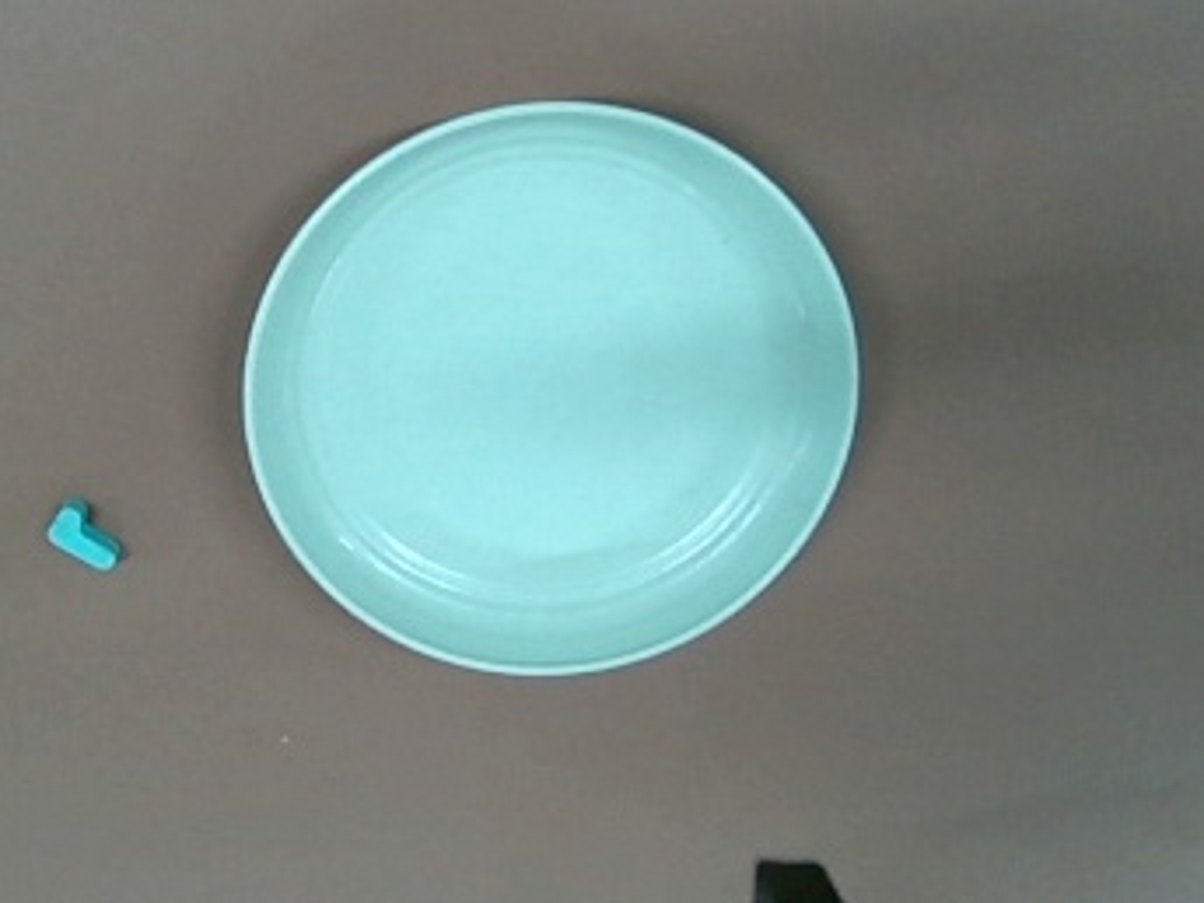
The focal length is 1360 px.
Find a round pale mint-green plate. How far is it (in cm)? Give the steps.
Position in the image: (554, 358)
Edges: (246, 388), (855, 388)
Apparent size = 855 - 246 = 609 px
True size ≈ 19.7 cm
Distance = focal length * true size / apparent size = 1360 * 19.7 / 609 = 44.0 cm
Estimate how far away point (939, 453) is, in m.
0.473
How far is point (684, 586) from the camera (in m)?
0.476
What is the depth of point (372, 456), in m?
0.466
